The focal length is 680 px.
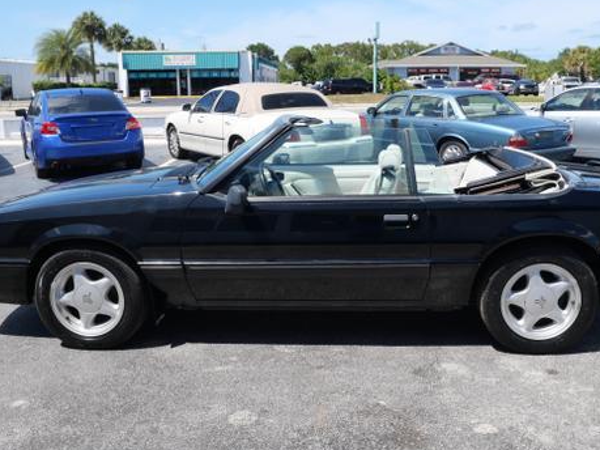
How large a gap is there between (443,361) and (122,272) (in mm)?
2015

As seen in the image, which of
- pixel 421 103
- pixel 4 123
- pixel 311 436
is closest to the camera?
pixel 311 436

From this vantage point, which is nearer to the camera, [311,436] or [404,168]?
[311,436]

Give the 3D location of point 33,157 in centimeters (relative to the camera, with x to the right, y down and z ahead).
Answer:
(-451, -114, 1176)

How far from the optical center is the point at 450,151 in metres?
10.4

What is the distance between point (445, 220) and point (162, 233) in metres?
1.69

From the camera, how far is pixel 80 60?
6510 centimetres

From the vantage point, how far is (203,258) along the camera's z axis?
4129mm

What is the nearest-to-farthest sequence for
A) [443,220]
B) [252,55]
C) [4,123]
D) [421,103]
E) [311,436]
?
[311,436], [443,220], [421,103], [4,123], [252,55]

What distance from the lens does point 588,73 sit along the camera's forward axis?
70.1 meters

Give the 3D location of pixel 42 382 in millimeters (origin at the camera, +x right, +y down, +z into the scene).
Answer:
(-1445, 885, 3915)

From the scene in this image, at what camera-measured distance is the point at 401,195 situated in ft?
13.4

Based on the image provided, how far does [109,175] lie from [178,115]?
28.4 feet

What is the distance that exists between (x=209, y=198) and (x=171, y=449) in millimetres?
1527

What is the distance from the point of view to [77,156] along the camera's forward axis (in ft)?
36.1

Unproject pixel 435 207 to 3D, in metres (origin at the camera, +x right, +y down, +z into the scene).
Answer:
(0.81, -0.10, 4.00)

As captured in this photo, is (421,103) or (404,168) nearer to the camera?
(404,168)

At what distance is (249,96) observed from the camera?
11.6m

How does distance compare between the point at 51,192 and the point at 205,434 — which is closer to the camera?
the point at 205,434

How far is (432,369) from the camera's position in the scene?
3.94 m

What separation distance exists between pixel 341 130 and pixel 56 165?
7701 millimetres

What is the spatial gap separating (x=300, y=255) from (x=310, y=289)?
0.75 feet

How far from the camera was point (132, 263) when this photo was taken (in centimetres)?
425
